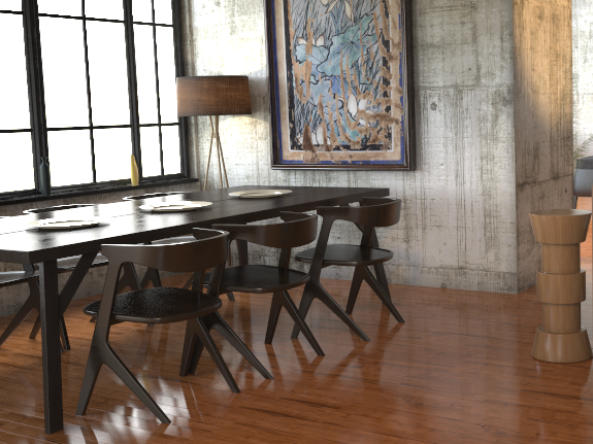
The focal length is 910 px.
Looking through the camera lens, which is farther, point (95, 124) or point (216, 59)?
point (216, 59)

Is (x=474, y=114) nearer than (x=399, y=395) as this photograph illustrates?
No

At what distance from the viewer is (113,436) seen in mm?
4985

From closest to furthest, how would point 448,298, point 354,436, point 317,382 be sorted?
point 354,436 < point 317,382 < point 448,298

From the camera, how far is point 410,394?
539cm

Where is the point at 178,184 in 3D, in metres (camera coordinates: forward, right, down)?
(9.87, -1.24, -0.40)

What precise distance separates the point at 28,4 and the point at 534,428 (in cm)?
597

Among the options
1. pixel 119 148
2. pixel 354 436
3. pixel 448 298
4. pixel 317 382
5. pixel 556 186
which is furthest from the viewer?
pixel 119 148

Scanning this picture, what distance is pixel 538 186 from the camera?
8.36 meters

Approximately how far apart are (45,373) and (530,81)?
5.04 metres

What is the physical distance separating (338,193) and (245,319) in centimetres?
129

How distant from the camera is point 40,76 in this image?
850cm

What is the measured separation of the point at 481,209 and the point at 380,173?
43.4 inches

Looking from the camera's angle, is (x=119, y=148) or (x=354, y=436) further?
(x=119, y=148)

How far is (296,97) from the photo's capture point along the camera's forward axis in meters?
9.13

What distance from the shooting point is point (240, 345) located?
5.91 metres

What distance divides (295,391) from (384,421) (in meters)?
0.79

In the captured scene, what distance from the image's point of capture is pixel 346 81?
28.8 ft

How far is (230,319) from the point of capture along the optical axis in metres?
7.61

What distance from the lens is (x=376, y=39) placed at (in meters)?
8.51

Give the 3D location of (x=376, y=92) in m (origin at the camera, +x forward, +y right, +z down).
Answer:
(8.57, 0.76, -1.23)

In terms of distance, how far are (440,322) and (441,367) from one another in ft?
4.05

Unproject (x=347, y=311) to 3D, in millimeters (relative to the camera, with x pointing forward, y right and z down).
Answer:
(7573, 421, 742)
